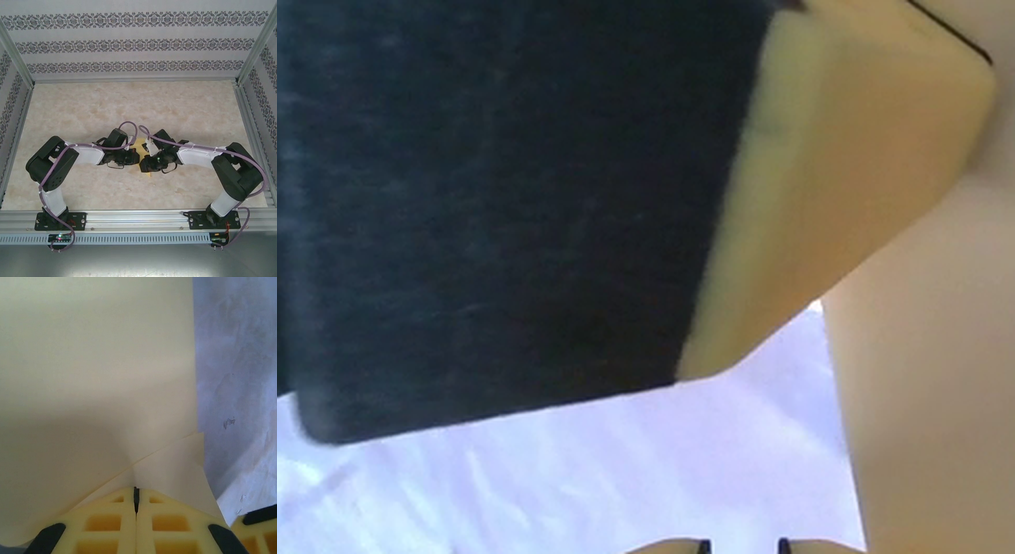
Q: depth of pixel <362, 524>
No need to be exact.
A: About 21 centimeters from the camera.
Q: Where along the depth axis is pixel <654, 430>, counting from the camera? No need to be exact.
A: 13 centimeters, roughly.
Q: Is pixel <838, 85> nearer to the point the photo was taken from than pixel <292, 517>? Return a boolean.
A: true
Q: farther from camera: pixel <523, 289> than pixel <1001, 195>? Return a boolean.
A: false
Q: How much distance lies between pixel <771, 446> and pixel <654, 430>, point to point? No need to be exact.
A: It's about 2 centimeters.
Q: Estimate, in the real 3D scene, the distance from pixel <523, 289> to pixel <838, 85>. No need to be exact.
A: roughly 3 centimeters
